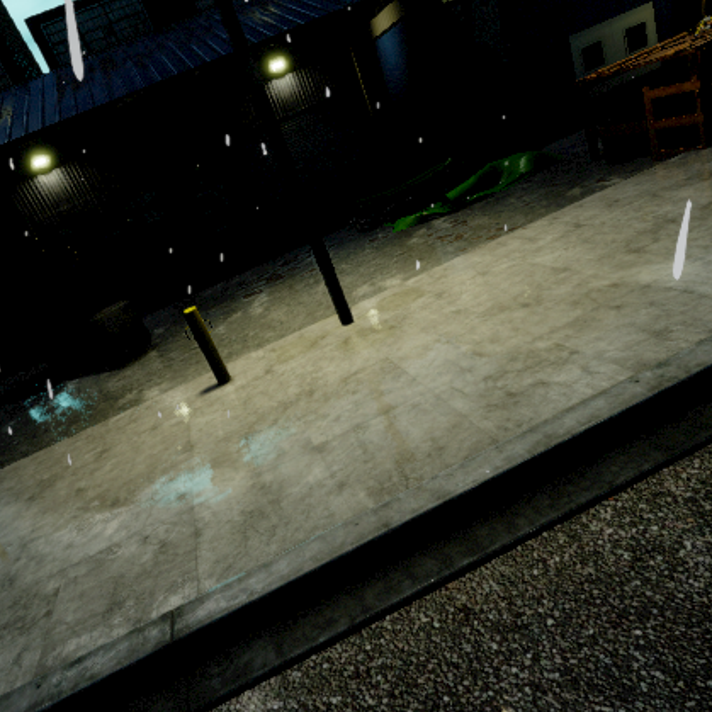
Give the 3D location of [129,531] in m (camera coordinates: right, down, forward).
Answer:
(-2.21, 1.70, 5.11)

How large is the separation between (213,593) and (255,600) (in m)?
0.39

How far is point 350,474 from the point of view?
4.71m

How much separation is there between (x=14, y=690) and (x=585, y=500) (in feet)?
13.9

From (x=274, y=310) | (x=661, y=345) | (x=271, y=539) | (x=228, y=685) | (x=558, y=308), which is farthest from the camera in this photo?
(x=274, y=310)

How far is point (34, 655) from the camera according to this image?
3.97 m

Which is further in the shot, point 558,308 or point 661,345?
point 558,308

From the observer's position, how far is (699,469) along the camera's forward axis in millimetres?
3871

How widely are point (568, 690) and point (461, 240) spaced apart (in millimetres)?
8976

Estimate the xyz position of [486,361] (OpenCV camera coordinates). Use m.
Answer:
(1.33, 0.06, 5.72)

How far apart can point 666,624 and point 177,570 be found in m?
3.39

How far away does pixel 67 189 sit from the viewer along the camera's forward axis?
19709mm

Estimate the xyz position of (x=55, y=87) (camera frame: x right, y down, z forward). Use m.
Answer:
(-9.65, -8.58, 16.86)

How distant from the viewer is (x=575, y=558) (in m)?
3.54

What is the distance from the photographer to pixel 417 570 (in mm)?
3775

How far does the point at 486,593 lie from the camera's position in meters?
3.51

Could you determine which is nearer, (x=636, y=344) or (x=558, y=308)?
(x=636, y=344)

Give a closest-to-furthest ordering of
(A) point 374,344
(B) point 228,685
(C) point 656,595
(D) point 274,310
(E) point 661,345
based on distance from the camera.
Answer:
(C) point 656,595 → (B) point 228,685 → (E) point 661,345 → (A) point 374,344 → (D) point 274,310

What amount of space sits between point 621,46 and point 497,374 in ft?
54.3

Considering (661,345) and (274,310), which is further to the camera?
(274,310)

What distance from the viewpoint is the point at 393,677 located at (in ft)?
10.5

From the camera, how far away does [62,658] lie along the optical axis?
12.6ft

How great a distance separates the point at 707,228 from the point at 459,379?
3780mm
